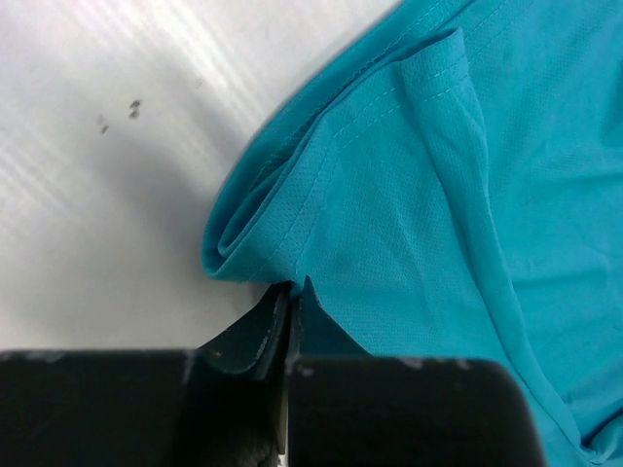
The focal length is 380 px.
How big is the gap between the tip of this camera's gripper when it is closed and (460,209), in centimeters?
8.0

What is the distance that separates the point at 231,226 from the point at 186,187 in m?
0.020

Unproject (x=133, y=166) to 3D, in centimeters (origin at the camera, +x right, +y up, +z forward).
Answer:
(-5.6, 2.3, 12.1)

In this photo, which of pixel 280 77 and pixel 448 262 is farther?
pixel 448 262

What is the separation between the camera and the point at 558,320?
0.221m

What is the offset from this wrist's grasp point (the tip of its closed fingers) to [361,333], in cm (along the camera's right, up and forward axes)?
(2.8, -2.6, 2.2)

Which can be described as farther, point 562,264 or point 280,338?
point 562,264

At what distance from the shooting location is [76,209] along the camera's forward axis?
0.389 feet

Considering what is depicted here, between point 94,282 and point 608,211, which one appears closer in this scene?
point 94,282

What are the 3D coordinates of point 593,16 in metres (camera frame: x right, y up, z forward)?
(0.128, 0.100, 0.172)

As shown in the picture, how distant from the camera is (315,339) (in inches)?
3.30

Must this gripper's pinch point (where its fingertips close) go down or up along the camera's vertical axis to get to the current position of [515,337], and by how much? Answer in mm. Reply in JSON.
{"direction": "down", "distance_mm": 36}

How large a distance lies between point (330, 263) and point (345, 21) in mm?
89

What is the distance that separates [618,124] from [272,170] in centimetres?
18.8

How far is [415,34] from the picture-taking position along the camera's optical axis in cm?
14.3

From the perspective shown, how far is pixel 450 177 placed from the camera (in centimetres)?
16.2

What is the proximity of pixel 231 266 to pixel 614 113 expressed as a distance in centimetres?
20.7

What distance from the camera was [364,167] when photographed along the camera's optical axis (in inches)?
6.00

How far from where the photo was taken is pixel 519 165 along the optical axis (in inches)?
7.04

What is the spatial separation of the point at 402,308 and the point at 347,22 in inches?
4.72

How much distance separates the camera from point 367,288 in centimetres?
16.5

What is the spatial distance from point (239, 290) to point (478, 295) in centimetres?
12.0

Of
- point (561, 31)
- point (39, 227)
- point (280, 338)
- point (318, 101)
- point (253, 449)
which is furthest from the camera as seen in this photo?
point (561, 31)

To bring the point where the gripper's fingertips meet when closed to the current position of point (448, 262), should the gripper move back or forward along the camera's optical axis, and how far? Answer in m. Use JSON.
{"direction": "forward", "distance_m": 0.029}

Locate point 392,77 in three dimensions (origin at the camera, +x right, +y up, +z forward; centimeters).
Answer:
(3.1, 6.1, 14.4)

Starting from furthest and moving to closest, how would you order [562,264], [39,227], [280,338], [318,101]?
[562,264] > [318,101] > [39,227] > [280,338]

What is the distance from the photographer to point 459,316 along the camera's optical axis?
19.0 cm
